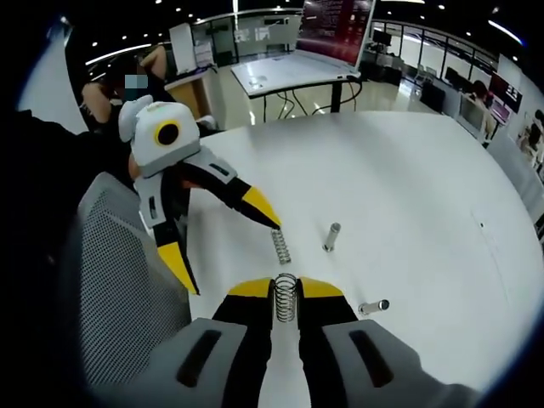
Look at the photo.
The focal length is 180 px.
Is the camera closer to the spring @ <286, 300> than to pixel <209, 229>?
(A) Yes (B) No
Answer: A
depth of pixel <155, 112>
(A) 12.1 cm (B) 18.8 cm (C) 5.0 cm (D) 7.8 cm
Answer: A
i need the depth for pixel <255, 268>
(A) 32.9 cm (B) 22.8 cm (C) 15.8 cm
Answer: B
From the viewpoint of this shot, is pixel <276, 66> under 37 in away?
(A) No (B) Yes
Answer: B
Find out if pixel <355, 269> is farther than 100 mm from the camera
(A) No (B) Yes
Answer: B
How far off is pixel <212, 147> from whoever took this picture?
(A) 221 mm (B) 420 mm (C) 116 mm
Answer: B
